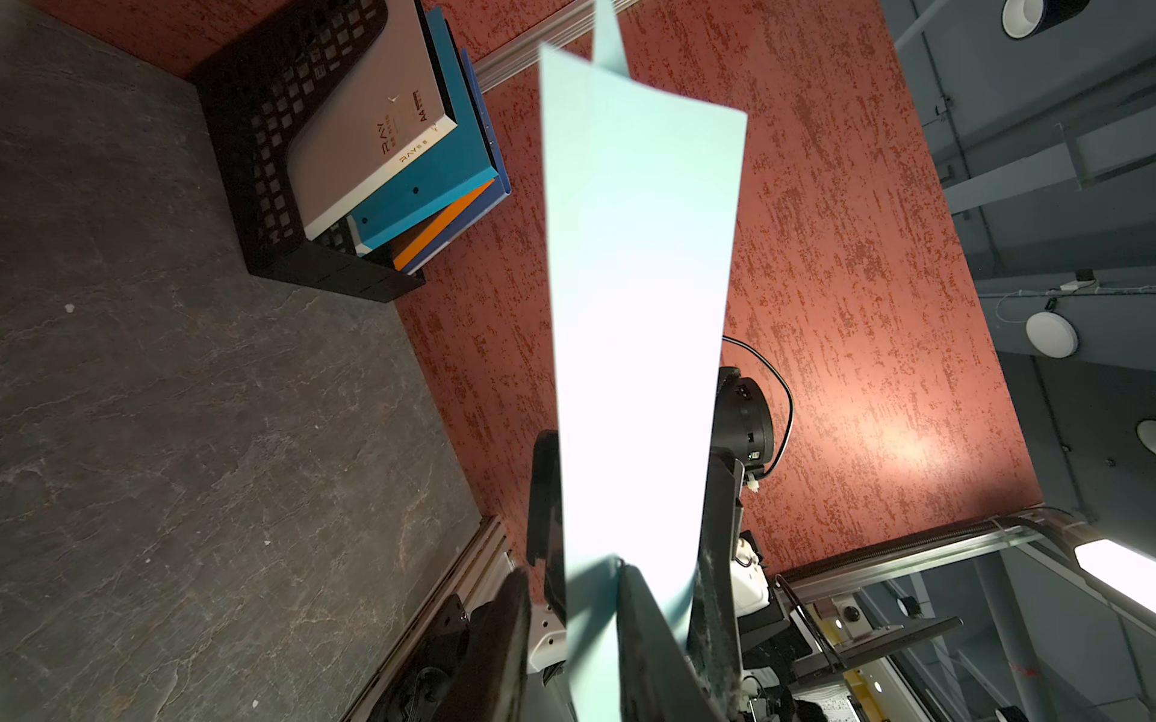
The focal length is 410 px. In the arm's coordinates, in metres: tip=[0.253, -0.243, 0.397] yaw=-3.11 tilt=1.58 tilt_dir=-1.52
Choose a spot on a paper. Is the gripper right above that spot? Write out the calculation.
Paper: pixel (640, 148)
Where the gripper would land: (574, 588)
Offset right in the image ≈ -0.074 m, ignoring height (the point only appears right of the landing spot because of the viewpoint)
Offset up in the image ≈ 0.005 m
Image right, in the arm's axes = (cos(yaw), sin(yaw)) = (cos(-3.11), sin(-3.11)) = (-1.000, -0.032)
Image up, in the arm's axes = (-sin(yaw), cos(yaw)) = (0.032, -1.000)
Move = offset right · image right + offset up · image up = -0.074 · (-1.000, -0.032) + 0.005 · (0.032, -1.000) = (0.074, -0.003) m
New position = tip + move = (0.253, -0.243) + (0.074, -0.003) = (0.327, -0.246) m
Length of the move = √(0.074² + (-0.003)²) = 0.074 m
Lined up (within 0.02 m)? 0.074 ≥ 0.02, so no
